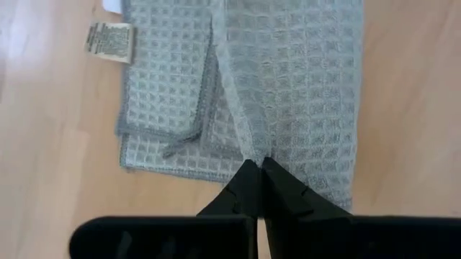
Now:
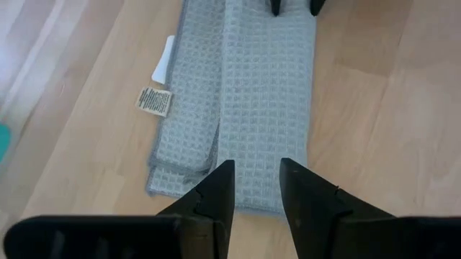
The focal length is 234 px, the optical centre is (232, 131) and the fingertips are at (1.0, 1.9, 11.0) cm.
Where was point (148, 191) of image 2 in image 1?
[123, 166]
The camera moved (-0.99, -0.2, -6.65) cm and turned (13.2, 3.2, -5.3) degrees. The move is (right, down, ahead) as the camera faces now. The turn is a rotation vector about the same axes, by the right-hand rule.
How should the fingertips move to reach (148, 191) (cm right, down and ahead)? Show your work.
Same point in image 1: (123, 166)
Lens distortion: small
Corrected for the turn = (123, 166) rotated by (-13.2, -3.2, 5.3) degrees = (94, 214)
Disparity in x = 94 - 148 = -54 px
Pixels from centre = 94 - 232 = -138 px
Depth = (focal length × move right - pixels from centre × move ahead) / disparity = (234 × (-0.99) - (-138) × (-6.65)) / (-54) = (-231.66 - 917.7) / (-54) = -1149.36 / (-54) = 21.3 cm
Right of the camera = (x - centre x) × depth / focal length = (148 - 232) × 21.3 / 234 = -7.6 cm
Down from the camera = (y - centre y) × depth / focal length = (191 - 131) × 21.3 / 234 = 5.5 cm
Offset = (right, down, depth) - fingertips = (-7.6, 5.5, 21.3) - (1.0, 1.9, 11.0) = (-8.6, 3.6, 10.3) cm
Between the fingers? no
